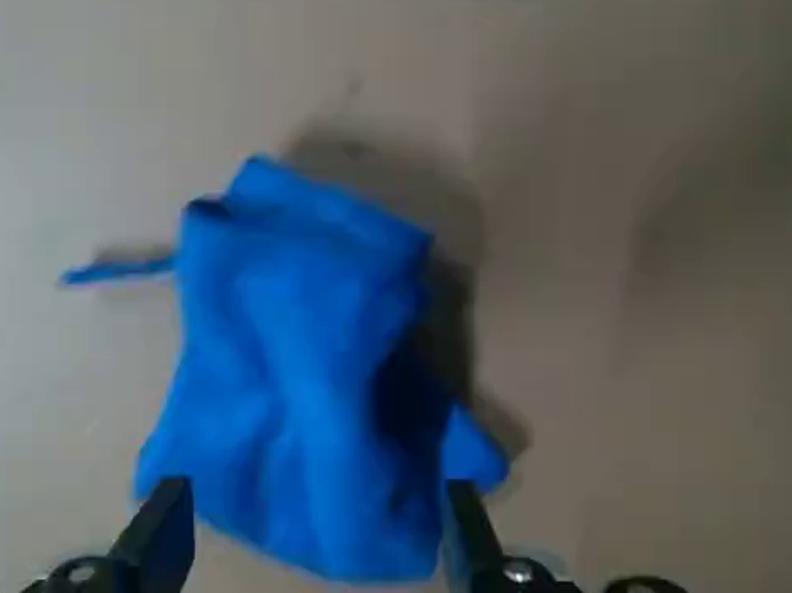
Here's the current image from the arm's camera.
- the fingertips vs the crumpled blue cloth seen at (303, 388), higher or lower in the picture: lower
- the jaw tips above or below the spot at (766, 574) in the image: above
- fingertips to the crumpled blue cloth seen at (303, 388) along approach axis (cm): 5
